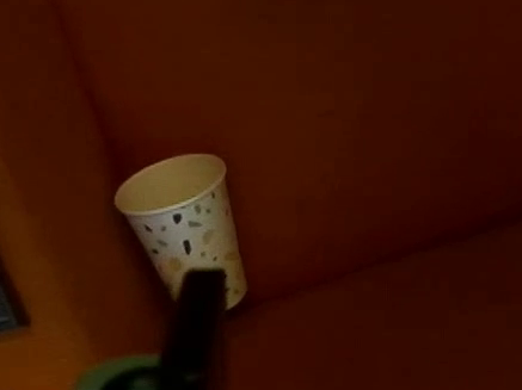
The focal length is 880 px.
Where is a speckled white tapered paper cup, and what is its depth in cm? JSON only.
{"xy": [171, 196], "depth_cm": 68.9}
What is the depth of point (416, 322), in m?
0.683
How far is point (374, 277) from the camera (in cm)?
74.4
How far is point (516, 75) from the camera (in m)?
0.703
